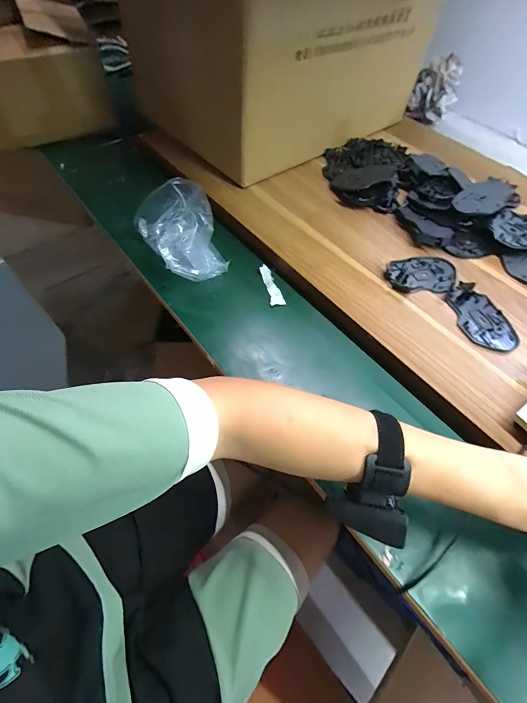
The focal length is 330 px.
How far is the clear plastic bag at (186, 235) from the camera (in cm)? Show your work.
Opposite edges: (159, 187), (205, 280)
Actual size ≈ 16.6 cm
Size in the image = √((205 - 159)² + (280 - 187)²) = 104 px
Distance = focal length · actual size / size in the image = 330 · 16.6 / 104 = 52.7 cm
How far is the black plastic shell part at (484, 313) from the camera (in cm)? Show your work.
Opposite edges: (451, 288), (509, 352)
Actual size ≈ 12.4 cm
Size in the image = √((509 - 451)² + (352 - 288)²) = 86 px
Distance = focal length · actual size / size in the image = 330 · 12.4 / 86 = 47.6 cm
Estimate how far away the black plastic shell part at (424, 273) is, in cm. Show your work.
Opposite edges: (383, 274), (456, 275)
Actual size ≈ 11.3 cm
Size in the image = √((456 - 383)² + (275 - 274)²) = 73 px
Distance = focal length · actual size / size in the image = 330 · 11.3 / 73 = 51.1 cm
